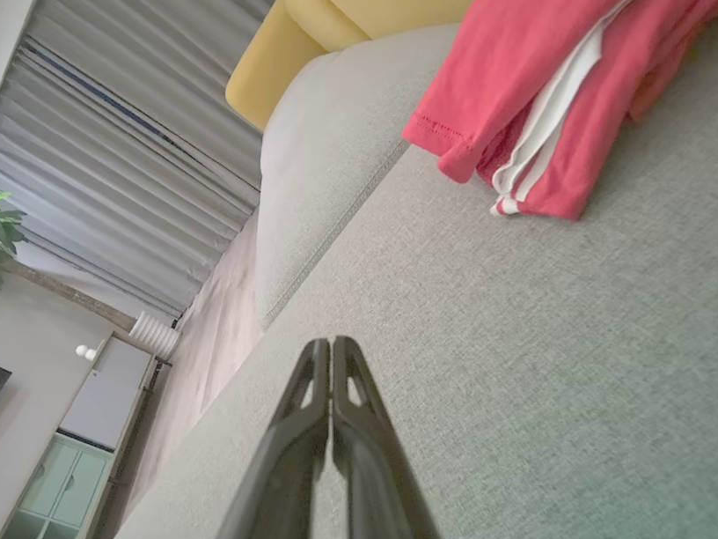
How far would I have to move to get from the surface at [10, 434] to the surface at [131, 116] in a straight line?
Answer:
2.45m
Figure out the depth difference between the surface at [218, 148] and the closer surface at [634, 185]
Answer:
3.43m
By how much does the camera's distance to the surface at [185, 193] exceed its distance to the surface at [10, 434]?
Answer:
1.46m
